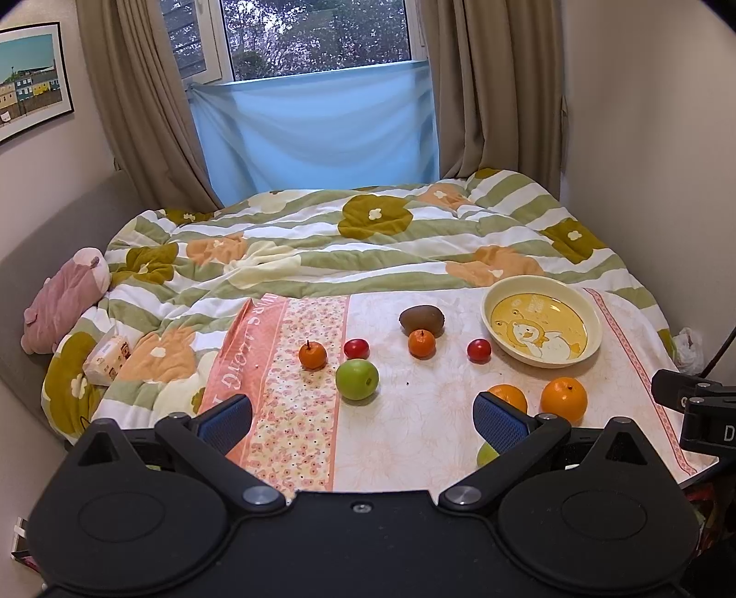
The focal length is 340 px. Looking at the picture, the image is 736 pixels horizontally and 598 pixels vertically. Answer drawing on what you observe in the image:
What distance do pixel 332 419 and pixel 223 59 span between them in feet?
5.559

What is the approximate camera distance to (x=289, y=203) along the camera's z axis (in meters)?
1.321

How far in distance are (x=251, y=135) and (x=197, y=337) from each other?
1110 mm

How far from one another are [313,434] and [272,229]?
96.9 cm

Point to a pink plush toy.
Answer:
(60, 299)

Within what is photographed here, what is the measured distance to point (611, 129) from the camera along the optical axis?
0.913 m

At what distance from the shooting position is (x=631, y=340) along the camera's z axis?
44.1 cm

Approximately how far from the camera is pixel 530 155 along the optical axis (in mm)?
1354

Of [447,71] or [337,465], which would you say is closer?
[337,465]

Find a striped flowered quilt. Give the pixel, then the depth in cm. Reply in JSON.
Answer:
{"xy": [359, 244], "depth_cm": 106.1}

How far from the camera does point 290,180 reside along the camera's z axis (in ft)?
5.243

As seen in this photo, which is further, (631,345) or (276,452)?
(631,345)

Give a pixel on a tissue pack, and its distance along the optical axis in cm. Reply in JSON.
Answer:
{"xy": [107, 353], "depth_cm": 70.8}

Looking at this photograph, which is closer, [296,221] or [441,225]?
[441,225]

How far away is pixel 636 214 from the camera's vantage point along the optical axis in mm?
913

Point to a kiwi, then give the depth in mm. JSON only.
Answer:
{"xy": [421, 319], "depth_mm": 497}

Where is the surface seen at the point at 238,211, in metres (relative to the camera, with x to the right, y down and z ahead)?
(-0.557, -0.484, 1.427)

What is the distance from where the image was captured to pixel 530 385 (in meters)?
0.417

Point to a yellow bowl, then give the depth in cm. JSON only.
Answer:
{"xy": [542, 327], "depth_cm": 48.6}

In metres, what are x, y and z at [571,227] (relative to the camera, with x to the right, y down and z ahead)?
(0.724, -0.317, 1.002)

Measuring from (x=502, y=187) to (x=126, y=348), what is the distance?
140.9cm

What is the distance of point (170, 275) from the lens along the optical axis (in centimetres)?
102.6
